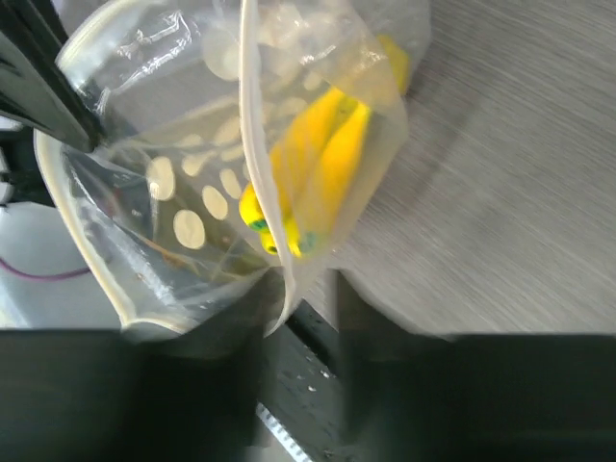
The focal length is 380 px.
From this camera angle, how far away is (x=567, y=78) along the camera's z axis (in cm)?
27.5

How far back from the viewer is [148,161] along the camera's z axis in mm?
162

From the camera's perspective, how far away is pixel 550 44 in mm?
277

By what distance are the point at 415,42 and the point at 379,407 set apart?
0.34m

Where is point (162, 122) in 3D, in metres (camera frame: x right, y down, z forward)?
(-0.060, -0.044, 0.153)

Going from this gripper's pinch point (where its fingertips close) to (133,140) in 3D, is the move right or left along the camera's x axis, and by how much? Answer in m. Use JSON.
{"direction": "left", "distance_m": 0.071}

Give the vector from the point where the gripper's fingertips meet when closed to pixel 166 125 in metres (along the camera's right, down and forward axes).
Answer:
(-0.056, -0.061, 0.004)

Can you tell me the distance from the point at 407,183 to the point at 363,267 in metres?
0.09

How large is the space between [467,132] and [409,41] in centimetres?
9.4

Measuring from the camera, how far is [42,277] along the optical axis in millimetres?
689

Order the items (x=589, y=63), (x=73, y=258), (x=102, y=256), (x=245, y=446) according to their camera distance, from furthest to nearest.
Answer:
1. (x=73, y=258)
2. (x=589, y=63)
3. (x=102, y=256)
4. (x=245, y=446)

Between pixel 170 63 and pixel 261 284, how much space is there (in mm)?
90

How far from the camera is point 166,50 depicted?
0.14 meters

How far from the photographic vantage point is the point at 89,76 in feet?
0.49

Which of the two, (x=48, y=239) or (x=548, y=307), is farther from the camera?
(x=48, y=239)

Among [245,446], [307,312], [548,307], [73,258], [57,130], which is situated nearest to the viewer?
[245,446]

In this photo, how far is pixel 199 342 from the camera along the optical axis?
74 mm

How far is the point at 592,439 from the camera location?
29 mm

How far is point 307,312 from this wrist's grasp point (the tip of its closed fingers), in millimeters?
280

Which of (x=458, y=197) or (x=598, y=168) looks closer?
(x=598, y=168)

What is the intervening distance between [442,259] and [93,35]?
0.970 ft

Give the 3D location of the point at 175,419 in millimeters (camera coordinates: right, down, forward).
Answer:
(-18, 25, 49)

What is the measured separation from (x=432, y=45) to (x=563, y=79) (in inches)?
4.08

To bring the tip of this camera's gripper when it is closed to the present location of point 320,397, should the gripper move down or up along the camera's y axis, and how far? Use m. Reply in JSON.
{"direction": "down", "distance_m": 0.168}

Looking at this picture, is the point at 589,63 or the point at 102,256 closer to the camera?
the point at 102,256

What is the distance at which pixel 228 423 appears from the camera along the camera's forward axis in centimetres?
6.6

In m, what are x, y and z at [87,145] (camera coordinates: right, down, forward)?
(-0.093, -0.036, 0.157)
